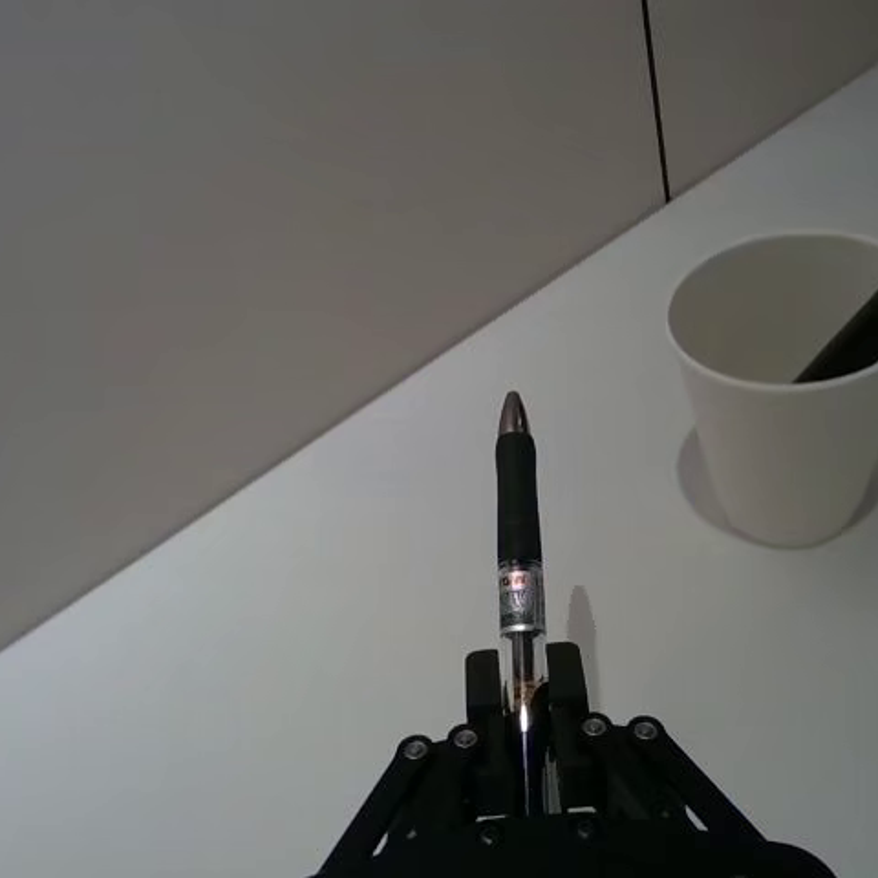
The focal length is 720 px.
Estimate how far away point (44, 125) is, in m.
0.30
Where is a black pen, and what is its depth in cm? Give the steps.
Pixel: (520, 553)
Opposite edges: (500, 603), (544, 601)
Apparent size = sqrt((544 - 500)^2 + (603 - 601)^2) = 44 px
True size: about 1.1 cm
Depth = focal length * true size / apparent size = 720 * 1.1 / 44 = 18.0 cm
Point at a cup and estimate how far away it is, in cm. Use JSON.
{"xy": [789, 449], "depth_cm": 25.0}
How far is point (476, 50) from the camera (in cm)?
38.6
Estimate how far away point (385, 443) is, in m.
0.39
